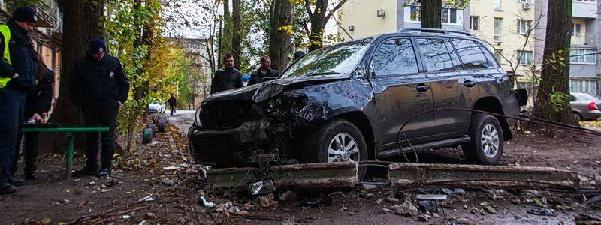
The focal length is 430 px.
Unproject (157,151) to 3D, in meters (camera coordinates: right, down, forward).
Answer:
(-2.84, 0.77, 8.54)

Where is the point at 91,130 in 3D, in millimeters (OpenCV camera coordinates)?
(-2461, 217, 5055)

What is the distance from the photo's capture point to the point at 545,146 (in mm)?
8867

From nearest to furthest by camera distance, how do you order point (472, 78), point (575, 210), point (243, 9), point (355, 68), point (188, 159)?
point (575, 210)
point (355, 68)
point (472, 78)
point (188, 159)
point (243, 9)

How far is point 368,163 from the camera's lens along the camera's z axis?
15.1 feet

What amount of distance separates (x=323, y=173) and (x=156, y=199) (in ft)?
5.72

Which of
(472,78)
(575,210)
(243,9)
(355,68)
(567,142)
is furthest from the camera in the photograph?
(243,9)

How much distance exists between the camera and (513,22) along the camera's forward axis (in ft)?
120

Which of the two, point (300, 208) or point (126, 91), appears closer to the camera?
point (300, 208)

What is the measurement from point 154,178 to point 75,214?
5.91 feet

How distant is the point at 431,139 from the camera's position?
18.2 feet

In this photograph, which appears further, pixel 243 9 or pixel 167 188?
pixel 243 9

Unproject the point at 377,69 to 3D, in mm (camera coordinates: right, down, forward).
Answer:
(916, -514, 5113)

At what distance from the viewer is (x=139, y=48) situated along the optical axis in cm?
778

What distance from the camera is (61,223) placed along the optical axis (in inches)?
138

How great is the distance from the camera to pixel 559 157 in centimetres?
750

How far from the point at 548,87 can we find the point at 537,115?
714 mm

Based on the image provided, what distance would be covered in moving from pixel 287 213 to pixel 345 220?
545 millimetres

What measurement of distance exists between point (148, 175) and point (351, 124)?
10.1 feet

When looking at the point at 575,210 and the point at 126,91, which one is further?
the point at 126,91

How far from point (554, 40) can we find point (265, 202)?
965 cm

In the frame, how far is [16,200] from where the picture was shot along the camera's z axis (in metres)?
4.25

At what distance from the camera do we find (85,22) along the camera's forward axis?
703 centimetres
